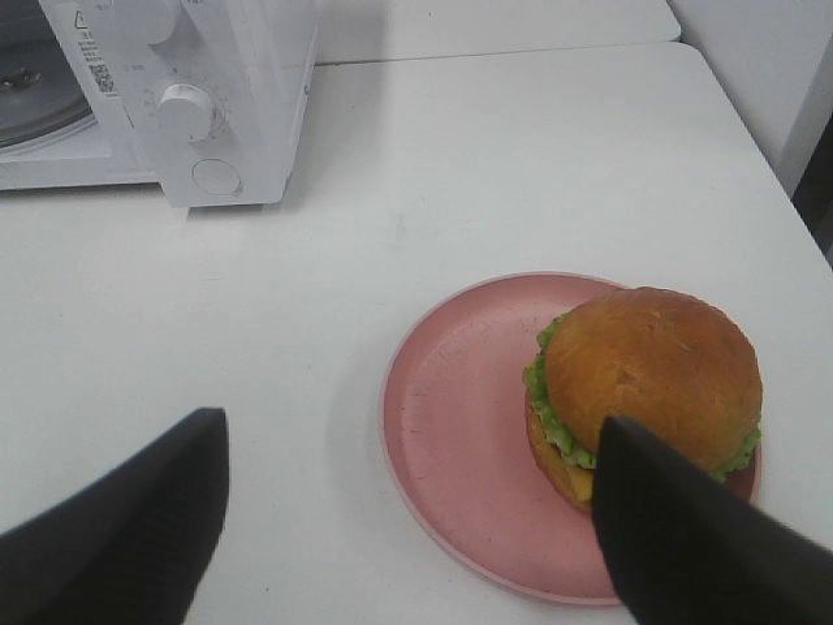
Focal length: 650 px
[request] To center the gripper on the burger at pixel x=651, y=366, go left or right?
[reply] right
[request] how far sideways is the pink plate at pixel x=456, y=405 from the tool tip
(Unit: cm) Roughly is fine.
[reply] right: 3
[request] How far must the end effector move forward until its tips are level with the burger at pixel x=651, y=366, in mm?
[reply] 142
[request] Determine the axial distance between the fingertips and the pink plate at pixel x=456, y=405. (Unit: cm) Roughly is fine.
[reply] 23
